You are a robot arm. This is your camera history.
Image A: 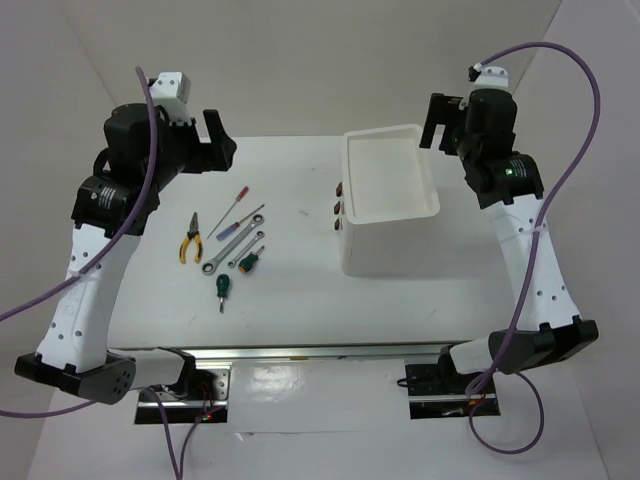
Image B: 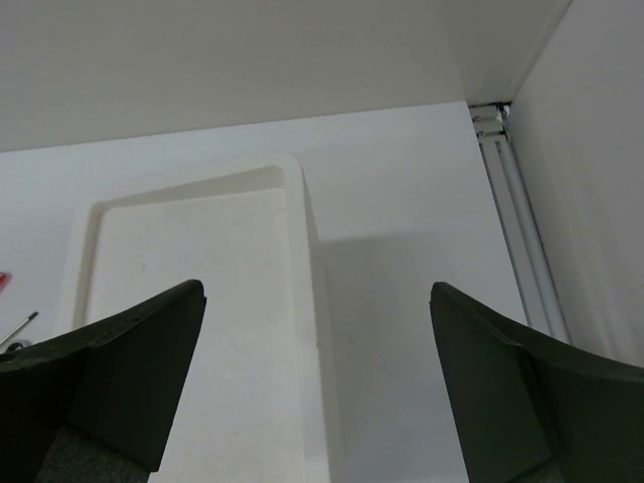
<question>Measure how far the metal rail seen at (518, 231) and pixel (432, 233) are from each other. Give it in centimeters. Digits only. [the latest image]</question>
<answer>13.9</answer>
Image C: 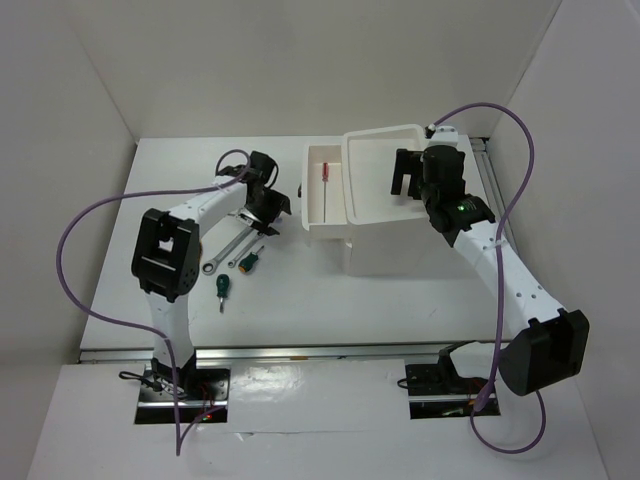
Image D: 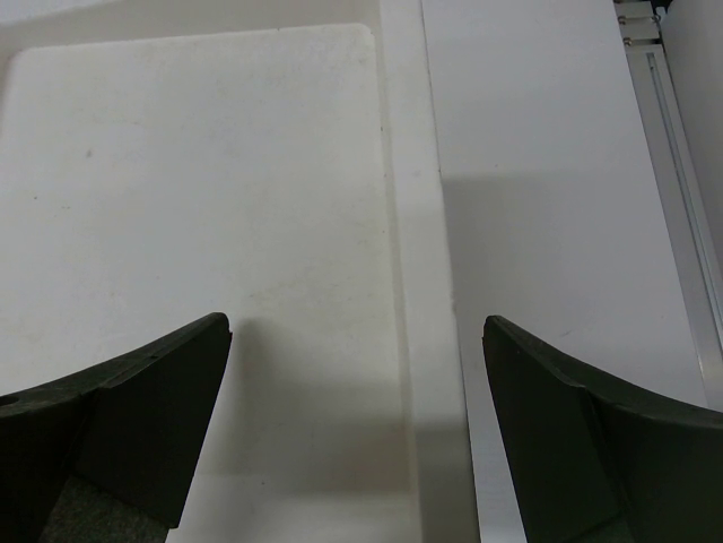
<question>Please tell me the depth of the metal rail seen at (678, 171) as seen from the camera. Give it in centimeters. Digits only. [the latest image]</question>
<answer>46.3</answer>
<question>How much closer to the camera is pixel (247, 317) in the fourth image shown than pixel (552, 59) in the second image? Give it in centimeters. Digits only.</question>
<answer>38.5</answer>
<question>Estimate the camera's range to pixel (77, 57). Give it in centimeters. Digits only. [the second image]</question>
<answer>48.6</answer>
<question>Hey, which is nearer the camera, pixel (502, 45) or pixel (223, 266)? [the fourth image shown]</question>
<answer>pixel (223, 266)</answer>
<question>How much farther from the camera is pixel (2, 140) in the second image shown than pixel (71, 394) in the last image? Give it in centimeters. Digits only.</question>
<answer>53.6</answer>
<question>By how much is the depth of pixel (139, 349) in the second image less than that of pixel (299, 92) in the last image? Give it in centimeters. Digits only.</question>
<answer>8.1</answer>
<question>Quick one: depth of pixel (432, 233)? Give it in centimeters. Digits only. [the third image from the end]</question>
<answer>57.6</answer>
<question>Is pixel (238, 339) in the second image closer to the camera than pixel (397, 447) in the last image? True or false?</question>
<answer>False</answer>
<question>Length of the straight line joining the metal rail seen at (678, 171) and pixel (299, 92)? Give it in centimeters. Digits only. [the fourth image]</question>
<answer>45.2</answer>
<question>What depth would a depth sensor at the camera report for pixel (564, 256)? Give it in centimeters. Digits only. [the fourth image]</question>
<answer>41.8</answer>
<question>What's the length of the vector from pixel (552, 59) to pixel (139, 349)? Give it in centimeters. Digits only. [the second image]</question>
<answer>63.4</answer>
